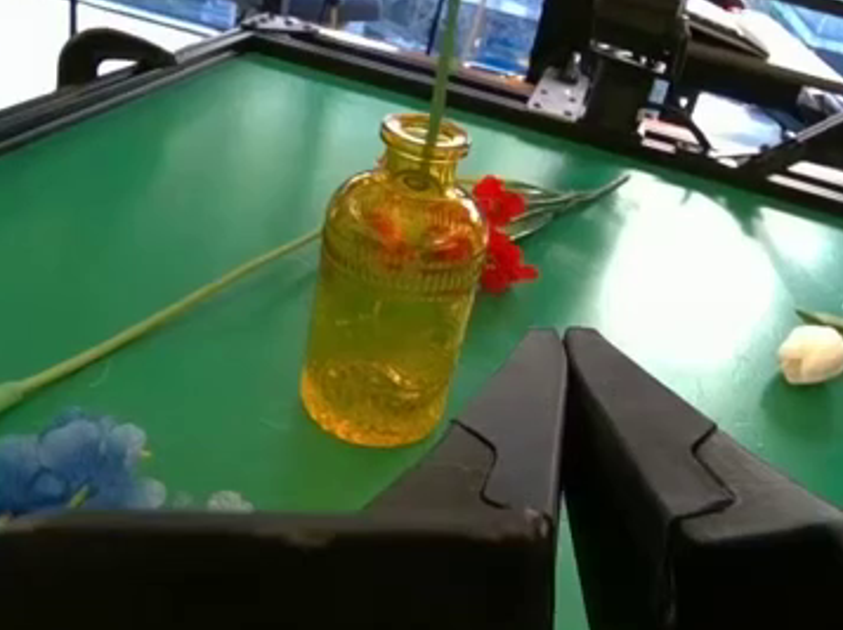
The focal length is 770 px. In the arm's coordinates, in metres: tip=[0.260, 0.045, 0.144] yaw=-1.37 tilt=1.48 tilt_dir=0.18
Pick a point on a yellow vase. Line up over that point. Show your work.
Yellow vase: at (400, 303)
Spot straight below the gripper: below the image
Offset right in the image ~ -0.025 m
Offset up in the image ~ 0.167 m
Image right, in the arm's axes = (cos(yaw), sin(yaw)) = (cos(-1.37), sin(-1.37)) = (0.199, -0.980)
Image up, in the arm's axes = (-sin(yaw), cos(yaw)) = (0.980, 0.199)
Move = offset right * image right + offset up * image up = -0.025 * (0.199, -0.980) + 0.167 * (0.980, 0.199) = (0.159, 0.058) m
New position = tip + move = (0.260, 0.045) + (0.159, 0.058) = (0.419, 0.103) m
Distance to move = sqrt(0.159**2 + 0.058**2) = 0.169 m
Lined up already (within 0.02 m)? 0.169 >= 0.02, so no
